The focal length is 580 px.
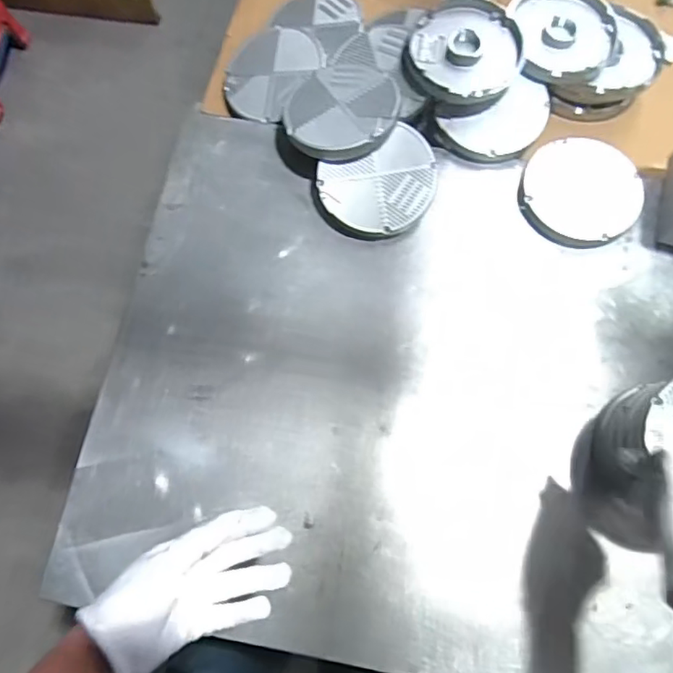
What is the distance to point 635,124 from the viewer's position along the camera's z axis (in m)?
0.81

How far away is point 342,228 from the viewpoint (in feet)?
2.27

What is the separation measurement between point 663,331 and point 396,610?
43.8 cm

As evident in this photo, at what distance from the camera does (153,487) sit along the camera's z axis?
2.030ft

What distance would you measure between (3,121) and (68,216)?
389 mm

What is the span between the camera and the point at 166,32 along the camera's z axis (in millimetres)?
1810

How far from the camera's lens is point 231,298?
27.09 inches

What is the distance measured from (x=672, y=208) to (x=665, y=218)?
0.62 inches

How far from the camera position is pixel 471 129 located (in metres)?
0.73

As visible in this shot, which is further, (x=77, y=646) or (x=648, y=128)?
(x=648, y=128)

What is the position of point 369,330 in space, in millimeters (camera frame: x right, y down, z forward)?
(38, -7, 656)

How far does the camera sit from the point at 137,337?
2.184 feet

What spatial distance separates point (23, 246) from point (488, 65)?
1.34m

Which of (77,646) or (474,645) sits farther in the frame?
(474,645)

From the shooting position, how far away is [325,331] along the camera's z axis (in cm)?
66.2

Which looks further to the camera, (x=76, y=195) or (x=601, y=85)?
(x=76, y=195)

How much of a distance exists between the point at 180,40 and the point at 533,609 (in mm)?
1836

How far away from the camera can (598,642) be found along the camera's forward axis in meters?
0.57

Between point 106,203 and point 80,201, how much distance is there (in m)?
0.07

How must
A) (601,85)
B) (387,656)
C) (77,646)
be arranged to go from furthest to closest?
(601,85) > (387,656) > (77,646)

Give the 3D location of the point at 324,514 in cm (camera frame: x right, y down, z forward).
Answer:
(-1.3, 18.8, 60.8)

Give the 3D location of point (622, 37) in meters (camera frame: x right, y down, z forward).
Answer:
(0.376, -0.393, 0.756)

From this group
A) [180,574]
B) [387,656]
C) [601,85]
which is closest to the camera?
[180,574]
